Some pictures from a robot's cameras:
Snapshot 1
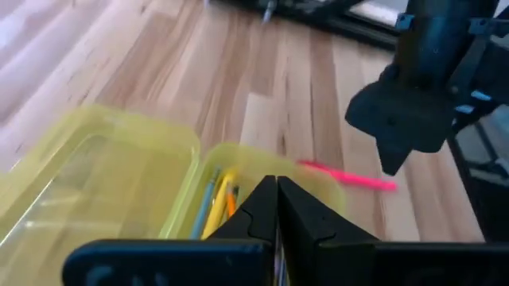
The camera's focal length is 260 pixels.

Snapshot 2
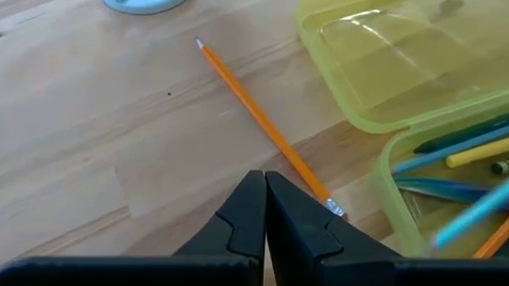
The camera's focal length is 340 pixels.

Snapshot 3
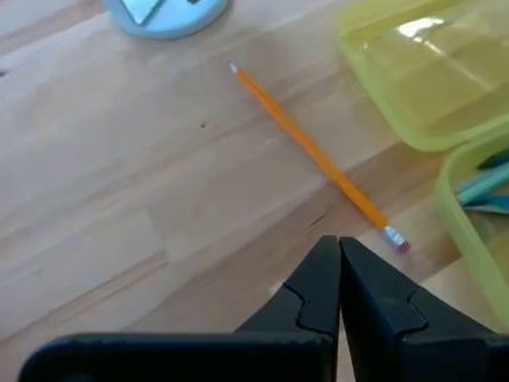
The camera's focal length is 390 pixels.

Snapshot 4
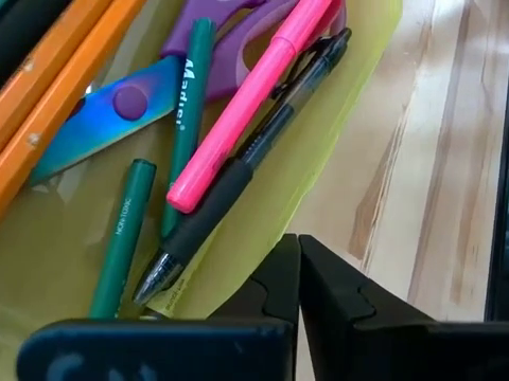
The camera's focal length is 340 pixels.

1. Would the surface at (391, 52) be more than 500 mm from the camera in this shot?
no
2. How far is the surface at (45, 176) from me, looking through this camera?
approx. 104 mm
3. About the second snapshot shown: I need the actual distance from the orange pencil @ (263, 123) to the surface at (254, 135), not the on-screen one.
approx. 12 mm
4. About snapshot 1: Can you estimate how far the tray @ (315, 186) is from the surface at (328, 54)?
approx. 256 mm
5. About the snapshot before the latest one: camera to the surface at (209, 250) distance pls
approx. 256 mm
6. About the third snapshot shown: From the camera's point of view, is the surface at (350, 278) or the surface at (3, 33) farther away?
the surface at (3, 33)
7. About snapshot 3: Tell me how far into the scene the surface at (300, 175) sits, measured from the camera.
approx. 264 mm
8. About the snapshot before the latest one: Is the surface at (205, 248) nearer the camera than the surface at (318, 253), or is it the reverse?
the surface at (318, 253)
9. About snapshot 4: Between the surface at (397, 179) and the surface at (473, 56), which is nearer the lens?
the surface at (397, 179)
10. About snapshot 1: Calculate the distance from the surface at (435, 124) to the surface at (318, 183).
approx. 156 mm
